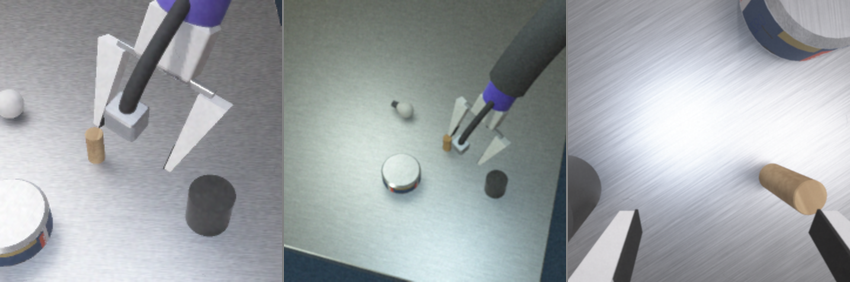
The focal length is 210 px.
From the camera's point of view, is the cylinder at (793, 188) or point (836, 163) farther away?
point (836, 163)
camera to point (593, 167) distance pls
Report lengths in cm.
approximately 13.0 centimeters
Which is more close to camera, point (707, 273) or point (597, 165)?
point (597, 165)
How far from the camera would you say point (571, 22) is in cm?
approximately 11.8 centimeters
what is distance between point (758, 235) and the cylinder at (793, 188)
Report lengths in cm.
approximately 6.5 centimeters
I'd like to know the distance between point (571, 22) and point (836, 163). Report lengths in cm.
approximately 20.9 centimeters
